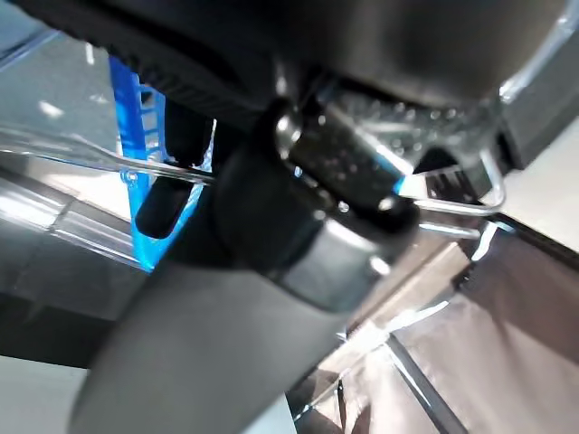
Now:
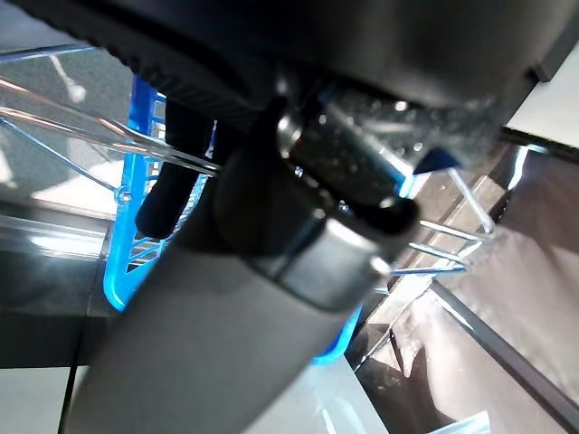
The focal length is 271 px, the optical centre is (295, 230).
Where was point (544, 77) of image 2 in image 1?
[519, 162]
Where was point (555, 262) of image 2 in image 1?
[506, 339]
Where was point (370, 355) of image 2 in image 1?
[313, 406]
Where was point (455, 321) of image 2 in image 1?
[405, 382]
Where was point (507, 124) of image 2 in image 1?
[481, 199]
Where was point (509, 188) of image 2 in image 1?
[473, 260]
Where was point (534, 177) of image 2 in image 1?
[497, 253]
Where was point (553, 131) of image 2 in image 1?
[520, 214]
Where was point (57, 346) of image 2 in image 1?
out of view
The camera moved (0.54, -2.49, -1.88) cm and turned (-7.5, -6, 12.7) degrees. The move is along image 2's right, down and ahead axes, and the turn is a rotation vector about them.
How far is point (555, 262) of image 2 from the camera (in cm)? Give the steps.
Match in image 1: (506, 339)
Lens distortion: small
Corrected for the turn = (506, 339) rotated by (7.5, 6, -12.7) degrees = (564, 254)
Parallax in x = 564 - 555 = 9 px, too small to triangulate
Depth by eye ~ 75.4 cm
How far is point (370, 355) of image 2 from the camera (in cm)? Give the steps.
Match in image 1: (313, 406)
Lens distortion: small
Corrected for the turn = (313, 406) rotated by (7.5, 6, -12.7) degrees = (372, 352)
Parallax in y = 352 - 355 = -3 px, too small to triangulate
Depth by eye ~ 105.4 cm
